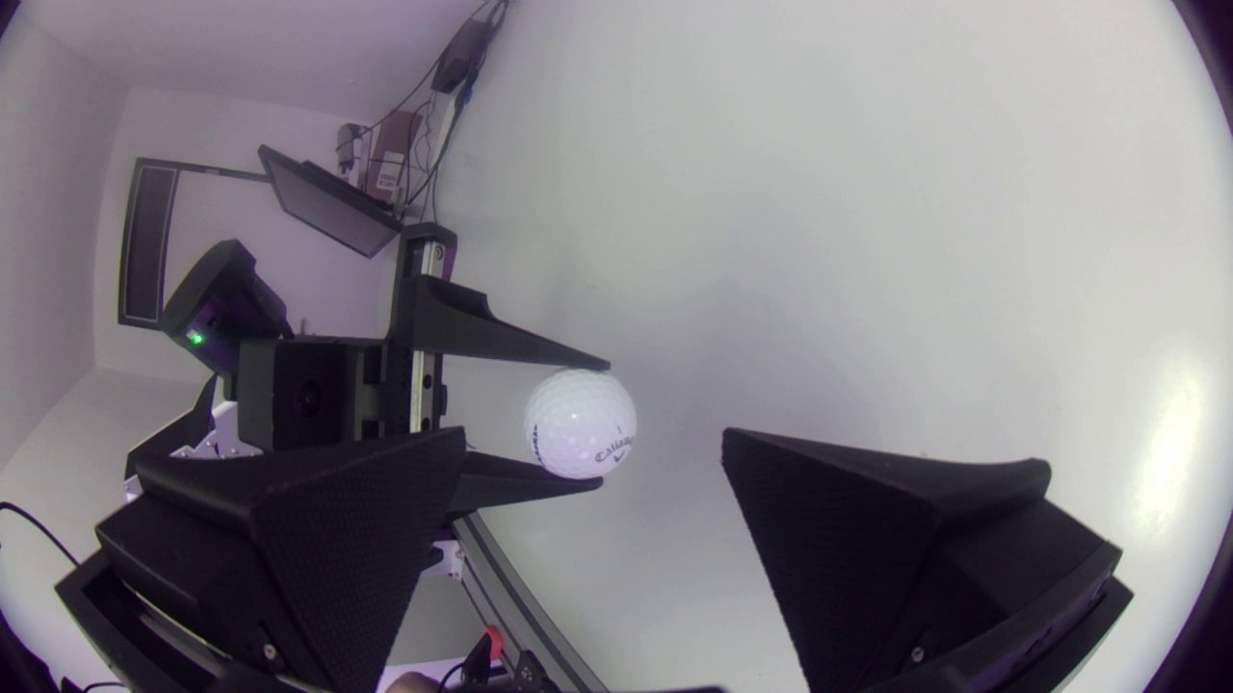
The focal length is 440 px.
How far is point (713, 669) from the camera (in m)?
0.213
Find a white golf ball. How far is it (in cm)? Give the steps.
Pixel: (580, 424)
Edge pixels: (524, 423), (636, 423)
Apparent size = 636 - 524 = 112 px
True size ≈ 4.0 cm
Depth = focal length × true size / apparent size = 440 × 4.0 / 112 = 15.7 cm
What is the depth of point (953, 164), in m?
0.148
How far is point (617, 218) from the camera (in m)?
0.353
